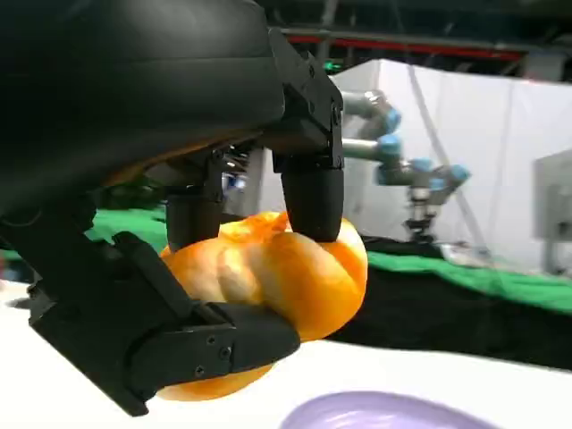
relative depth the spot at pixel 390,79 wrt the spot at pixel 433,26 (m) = -0.94
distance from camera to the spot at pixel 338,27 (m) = 3.06
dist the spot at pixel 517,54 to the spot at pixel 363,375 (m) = 3.48
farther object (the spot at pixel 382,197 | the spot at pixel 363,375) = spot at pixel 382,197
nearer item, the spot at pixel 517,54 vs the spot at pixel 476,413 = spot at pixel 476,413
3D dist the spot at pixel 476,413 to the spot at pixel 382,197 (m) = 1.82
